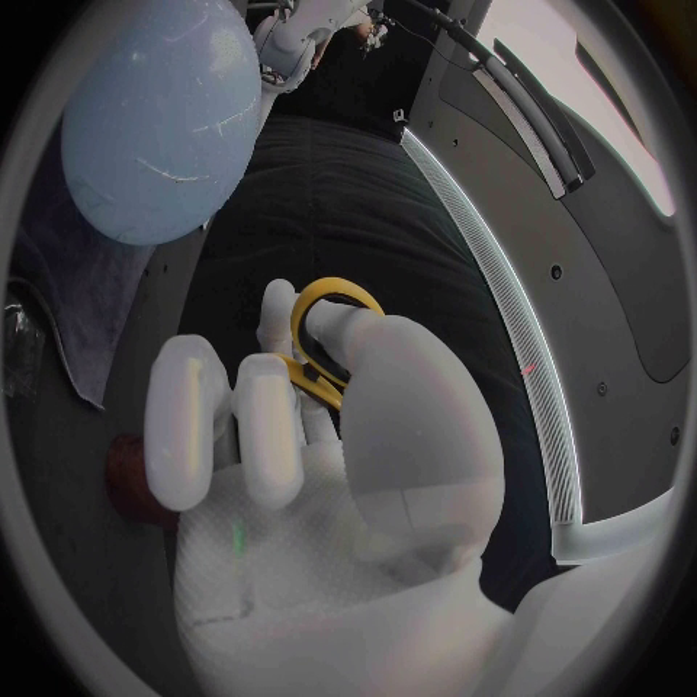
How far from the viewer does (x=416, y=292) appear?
38.57 inches

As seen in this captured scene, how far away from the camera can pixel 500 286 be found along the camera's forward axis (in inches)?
47.09

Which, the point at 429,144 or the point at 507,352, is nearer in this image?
the point at 507,352

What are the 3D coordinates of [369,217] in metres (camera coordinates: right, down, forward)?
(0.164, -0.663, 1.129)

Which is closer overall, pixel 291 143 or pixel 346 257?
pixel 346 257

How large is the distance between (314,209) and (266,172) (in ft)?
1.644

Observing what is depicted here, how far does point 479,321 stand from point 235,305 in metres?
1.360

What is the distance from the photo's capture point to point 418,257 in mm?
1116

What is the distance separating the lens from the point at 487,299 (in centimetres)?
122.5

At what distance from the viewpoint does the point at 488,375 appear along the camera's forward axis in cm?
94.6

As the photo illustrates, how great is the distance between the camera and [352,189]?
1219 mm

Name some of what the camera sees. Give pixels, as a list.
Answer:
- pale blue balloon [161, 118]

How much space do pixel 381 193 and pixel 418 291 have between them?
2.575ft

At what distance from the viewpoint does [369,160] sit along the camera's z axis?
1.587 metres

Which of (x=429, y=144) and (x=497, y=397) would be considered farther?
(x=429, y=144)

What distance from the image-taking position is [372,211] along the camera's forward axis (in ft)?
3.829

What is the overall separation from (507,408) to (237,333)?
141.8 cm

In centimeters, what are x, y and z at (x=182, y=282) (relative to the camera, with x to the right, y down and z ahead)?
(-30.6, -10.0, 28.9)
